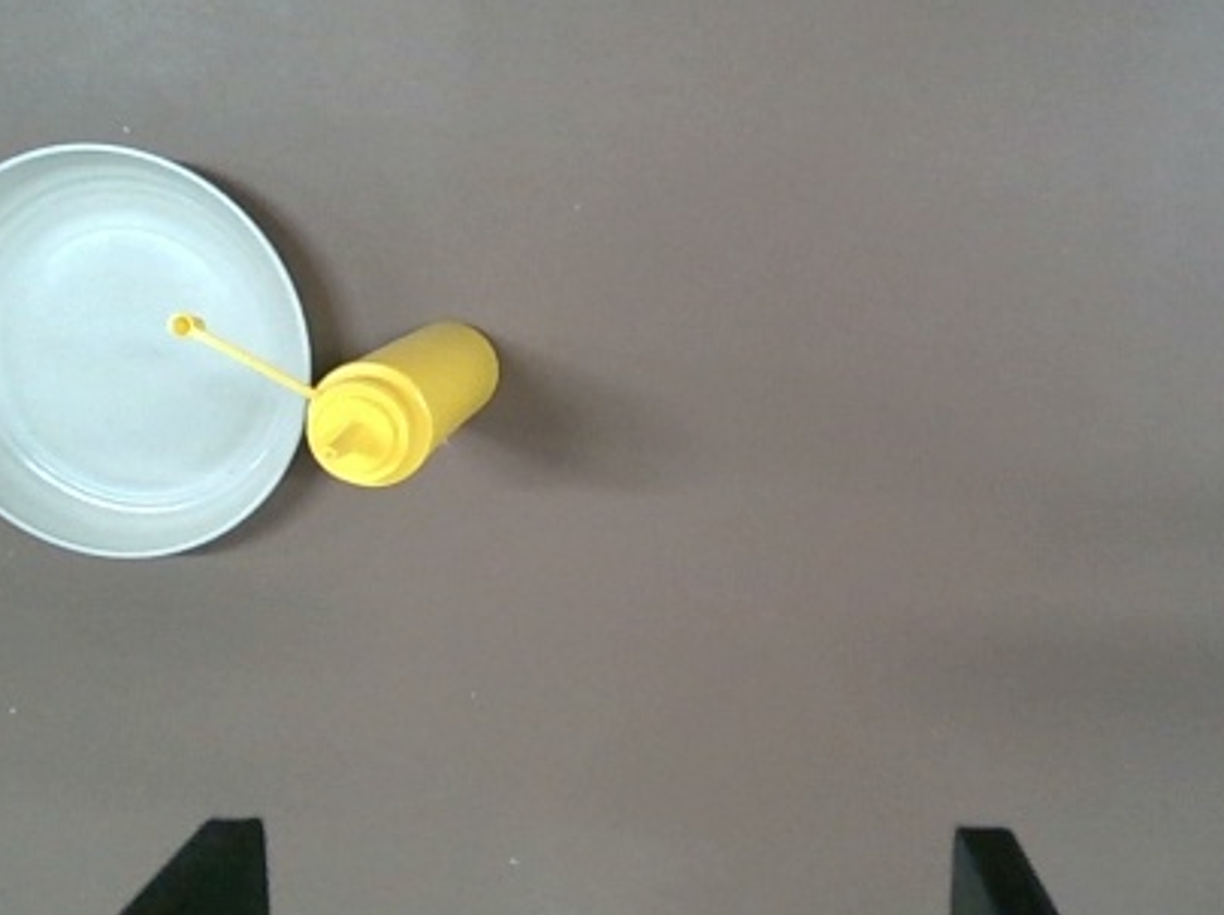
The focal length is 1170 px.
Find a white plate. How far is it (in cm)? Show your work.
Position in the image: (95, 424)
Endpoints: (105, 146), (105, 554)
Size in pixels = 554 - 146 = 408 px
True size ≈ 19.8 cm
Depth = focal length * true size / size in pixels = 1170 * 19.8 / 408 = 56.8 cm
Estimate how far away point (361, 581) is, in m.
0.590
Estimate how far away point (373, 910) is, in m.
0.625
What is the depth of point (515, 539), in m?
0.582
